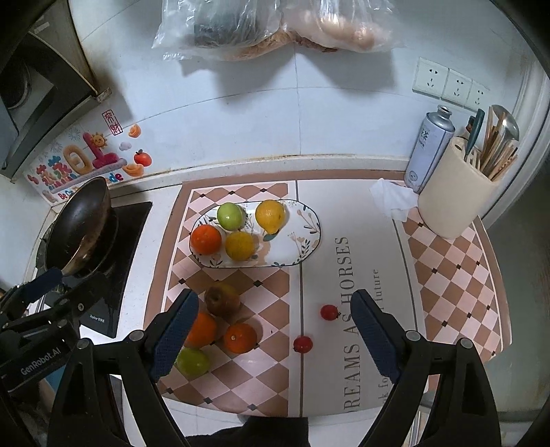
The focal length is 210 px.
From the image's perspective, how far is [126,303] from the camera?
0.399 meters

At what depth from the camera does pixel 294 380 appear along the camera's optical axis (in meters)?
0.298

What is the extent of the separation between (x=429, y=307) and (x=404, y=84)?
0.473 metres

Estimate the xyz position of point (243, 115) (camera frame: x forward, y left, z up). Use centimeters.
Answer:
(41.9, 6.7, 26.4)

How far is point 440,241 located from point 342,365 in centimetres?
35.9

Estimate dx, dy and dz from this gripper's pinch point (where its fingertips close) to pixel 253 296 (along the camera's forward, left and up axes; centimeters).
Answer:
(25.8, 3.9, -8.2)

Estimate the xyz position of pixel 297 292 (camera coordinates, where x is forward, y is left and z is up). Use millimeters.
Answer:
(383, -45, -108)

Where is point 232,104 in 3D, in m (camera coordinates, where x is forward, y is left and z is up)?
(0.392, 0.089, 0.279)

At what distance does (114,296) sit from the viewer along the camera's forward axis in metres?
0.404

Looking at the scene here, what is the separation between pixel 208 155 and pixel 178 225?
7.77 inches

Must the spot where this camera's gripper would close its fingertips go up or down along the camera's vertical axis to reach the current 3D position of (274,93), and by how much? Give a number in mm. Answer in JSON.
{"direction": "up", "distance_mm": 327}

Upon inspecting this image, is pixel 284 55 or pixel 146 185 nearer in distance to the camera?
pixel 284 55

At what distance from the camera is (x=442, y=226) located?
0.376 metres

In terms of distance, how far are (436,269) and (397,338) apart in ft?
1.398

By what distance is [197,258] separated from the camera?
0.410m

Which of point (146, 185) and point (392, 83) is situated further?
point (146, 185)

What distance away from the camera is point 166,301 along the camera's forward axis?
1.298 feet

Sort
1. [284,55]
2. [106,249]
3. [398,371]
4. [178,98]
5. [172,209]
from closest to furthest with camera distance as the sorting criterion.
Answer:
[398,371], [284,55], [178,98], [106,249], [172,209]

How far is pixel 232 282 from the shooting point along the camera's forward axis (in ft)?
1.333

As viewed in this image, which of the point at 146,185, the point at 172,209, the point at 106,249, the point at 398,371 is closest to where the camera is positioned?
the point at 398,371

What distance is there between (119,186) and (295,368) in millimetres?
733

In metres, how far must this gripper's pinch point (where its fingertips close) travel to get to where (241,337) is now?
0.217

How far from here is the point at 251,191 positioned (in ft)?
1.732

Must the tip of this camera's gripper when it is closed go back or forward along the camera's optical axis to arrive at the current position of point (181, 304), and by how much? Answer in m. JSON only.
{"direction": "back", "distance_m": 0.037}

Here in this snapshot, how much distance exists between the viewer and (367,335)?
84 mm

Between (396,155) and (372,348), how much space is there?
1.869ft

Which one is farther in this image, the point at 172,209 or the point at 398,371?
the point at 172,209
